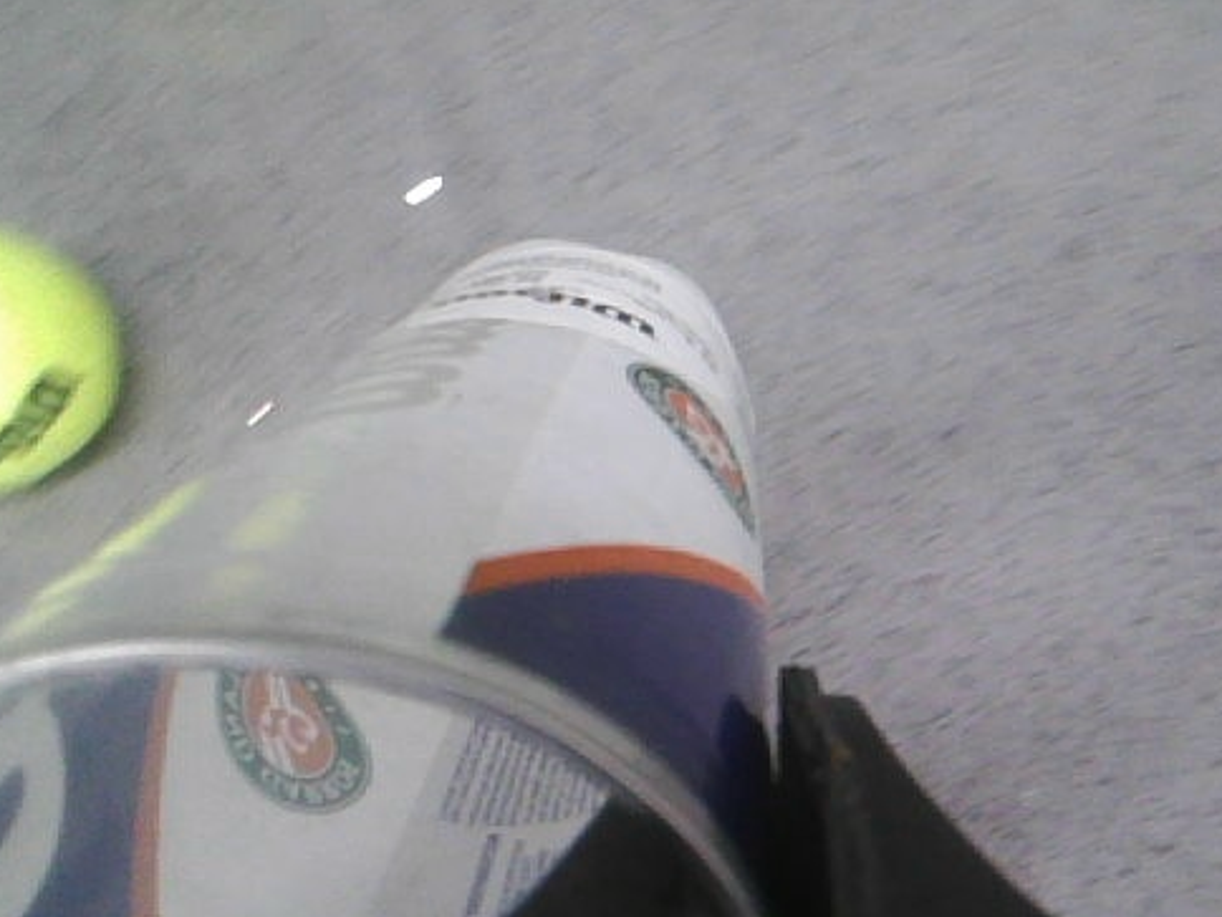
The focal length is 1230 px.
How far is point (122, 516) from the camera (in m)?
0.337
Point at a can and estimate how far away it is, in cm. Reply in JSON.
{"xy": [286, 746], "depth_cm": 14.8}
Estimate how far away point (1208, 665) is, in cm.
33.8
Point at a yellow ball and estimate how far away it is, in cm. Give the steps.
Location: (29, 327)
Endpoints: (31, 241), (31, 483)
Size in pixels = 483 - 241 = 242 px
Physical size ≈ 6.0 cm
Depth = focal length · physical size / size in pixels = 1230 · 6.0 / 242 = 30.5 cm
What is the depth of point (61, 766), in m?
0.129
